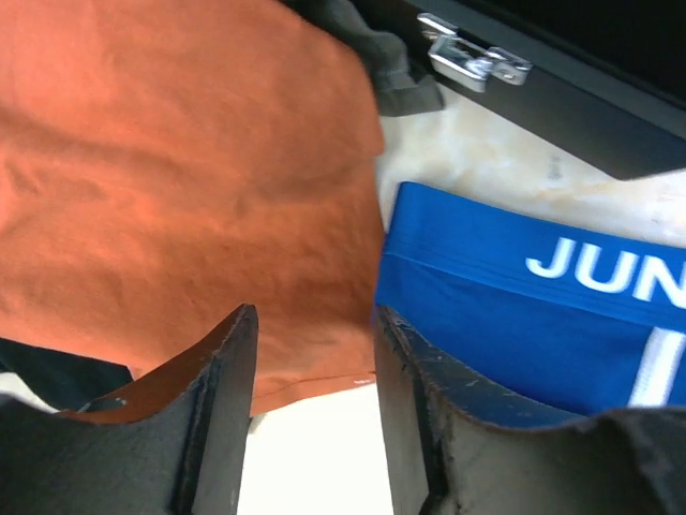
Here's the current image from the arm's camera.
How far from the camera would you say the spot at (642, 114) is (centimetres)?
~11.1cm
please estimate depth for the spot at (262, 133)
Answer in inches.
~6.0in
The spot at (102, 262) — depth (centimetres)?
~18.2cm
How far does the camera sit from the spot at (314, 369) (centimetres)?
~20.7cm
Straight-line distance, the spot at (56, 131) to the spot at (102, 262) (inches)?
~2.1in
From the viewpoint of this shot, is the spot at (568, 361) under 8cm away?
no
